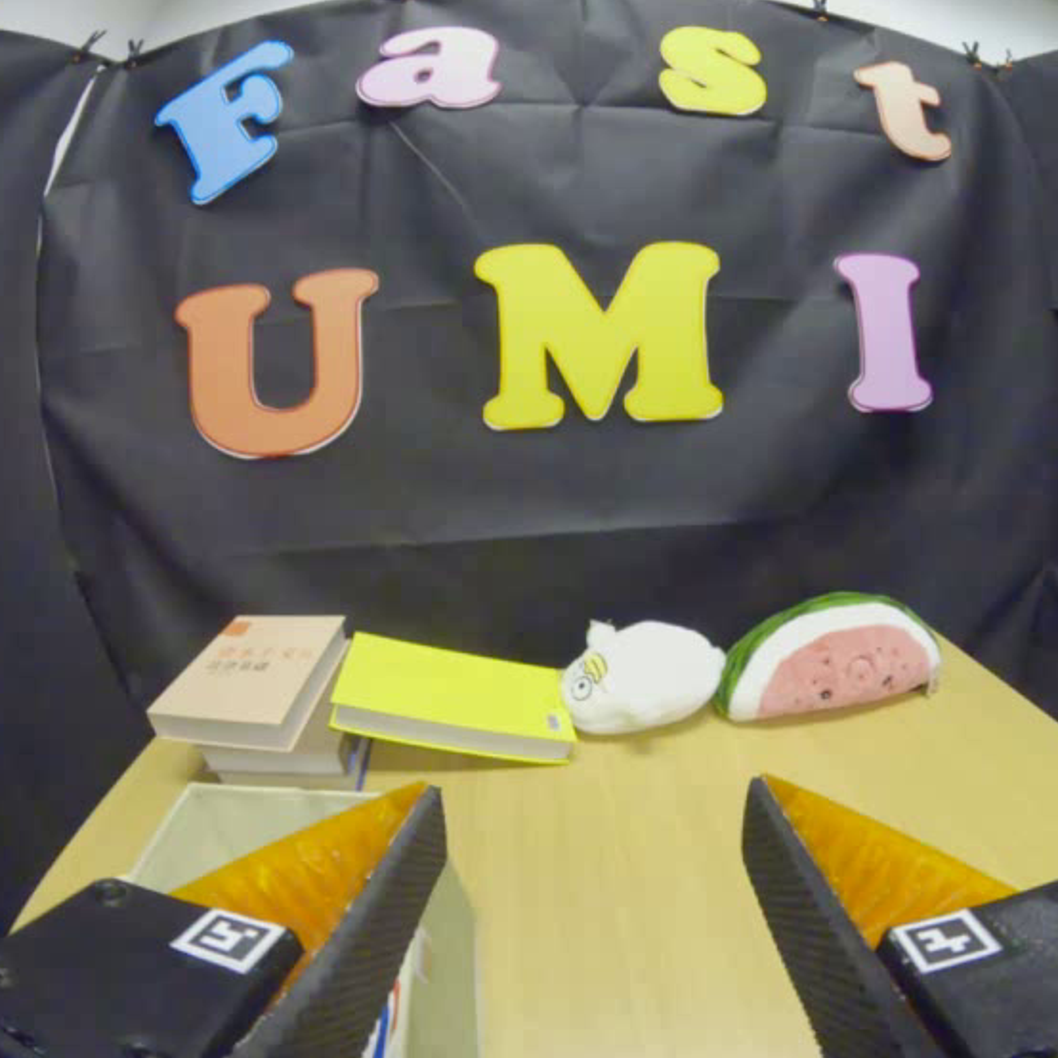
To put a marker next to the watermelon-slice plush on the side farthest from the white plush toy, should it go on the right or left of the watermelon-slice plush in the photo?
Right
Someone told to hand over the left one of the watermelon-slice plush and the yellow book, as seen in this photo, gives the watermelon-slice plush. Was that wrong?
Yes
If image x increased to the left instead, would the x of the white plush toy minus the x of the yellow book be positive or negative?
Negative
